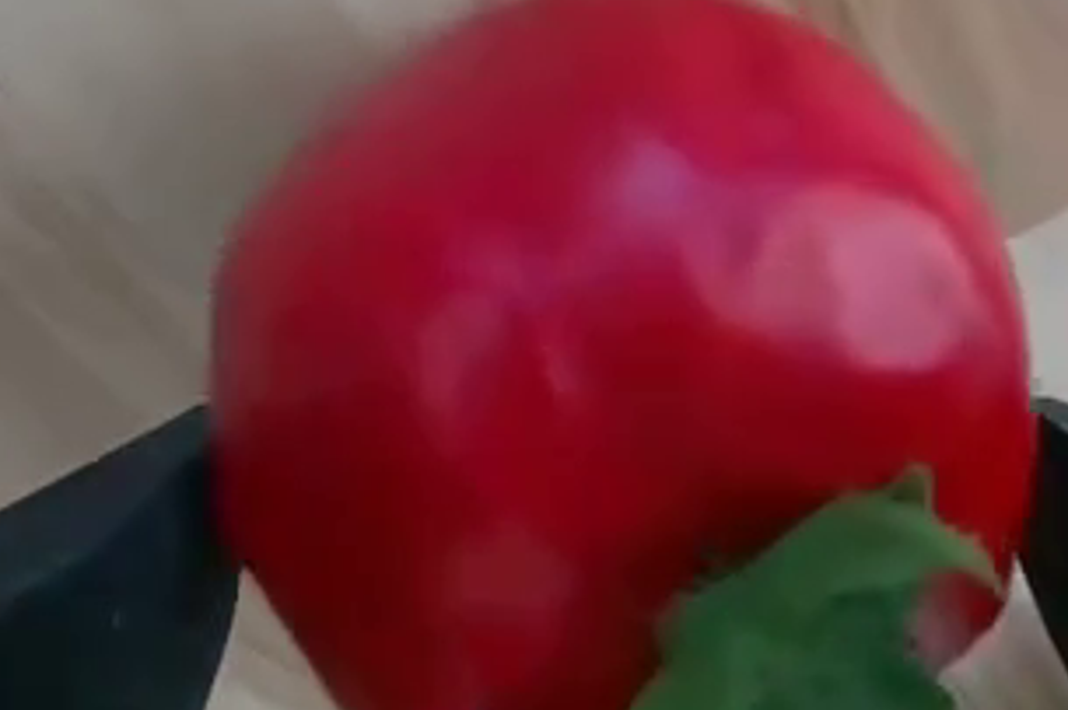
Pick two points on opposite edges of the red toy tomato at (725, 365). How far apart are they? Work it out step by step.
Actual size: about 6.4 cm
Endpoints: (301, 648), (980, 196)
Size in pixels = sqrt((980 - 301)^2 + (648 - 196)^2) = 816 px
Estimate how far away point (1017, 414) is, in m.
0.088
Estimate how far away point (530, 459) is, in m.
0.079
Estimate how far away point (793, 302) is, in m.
0.079
